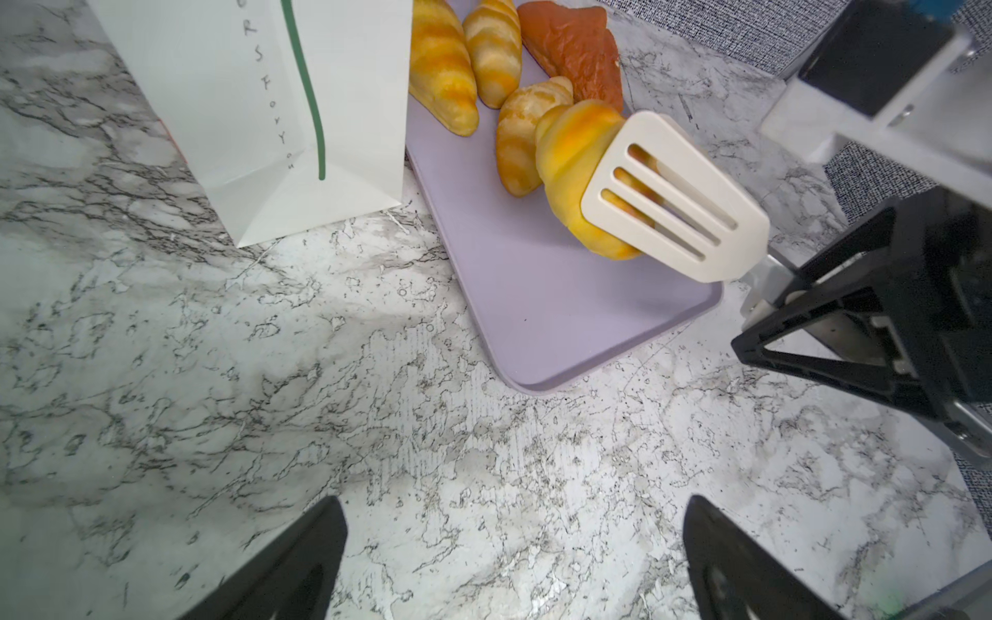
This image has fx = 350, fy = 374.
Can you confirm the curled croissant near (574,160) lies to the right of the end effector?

yep

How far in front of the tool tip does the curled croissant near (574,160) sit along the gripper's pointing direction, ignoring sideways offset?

13.4 cm

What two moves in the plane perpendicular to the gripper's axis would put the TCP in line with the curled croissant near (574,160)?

3.6 cm right; 7.5 cm up

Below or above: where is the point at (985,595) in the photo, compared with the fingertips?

below

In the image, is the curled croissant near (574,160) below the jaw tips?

nope

